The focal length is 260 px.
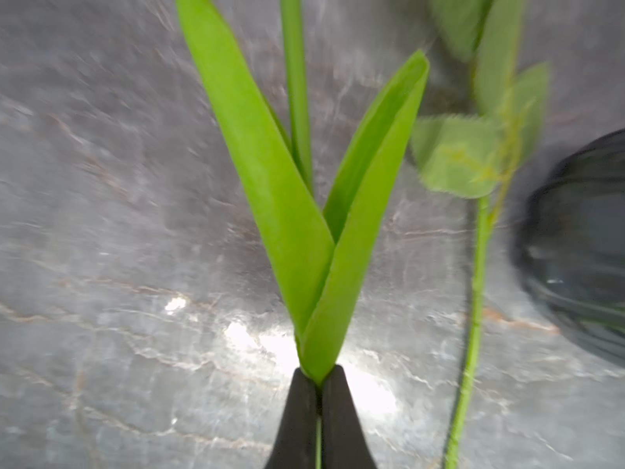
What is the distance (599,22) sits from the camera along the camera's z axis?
0.133 meters

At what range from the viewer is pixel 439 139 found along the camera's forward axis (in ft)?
0.366

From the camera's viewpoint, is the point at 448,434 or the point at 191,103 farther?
the point at 448,434

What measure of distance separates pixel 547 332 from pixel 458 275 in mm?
65

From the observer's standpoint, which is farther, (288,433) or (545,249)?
(545,249)

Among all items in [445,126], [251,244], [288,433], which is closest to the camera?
[288,433]

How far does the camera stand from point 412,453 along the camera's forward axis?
0.153 metres

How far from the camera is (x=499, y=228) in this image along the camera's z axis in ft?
0.462

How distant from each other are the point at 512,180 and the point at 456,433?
0.445 ft

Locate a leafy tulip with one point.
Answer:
[290,227]

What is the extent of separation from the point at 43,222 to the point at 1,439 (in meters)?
0.107

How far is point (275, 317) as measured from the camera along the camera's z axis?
137 millimetres

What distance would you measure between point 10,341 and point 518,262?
0.262 metres

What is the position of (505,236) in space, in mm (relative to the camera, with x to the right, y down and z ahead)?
(103, 1, 142)

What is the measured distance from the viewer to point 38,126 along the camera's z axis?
0.387 feet

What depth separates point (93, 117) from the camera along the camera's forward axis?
0.391 feet

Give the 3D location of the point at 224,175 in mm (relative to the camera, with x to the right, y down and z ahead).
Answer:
(-43, -27, 127)

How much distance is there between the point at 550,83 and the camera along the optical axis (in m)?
0.135
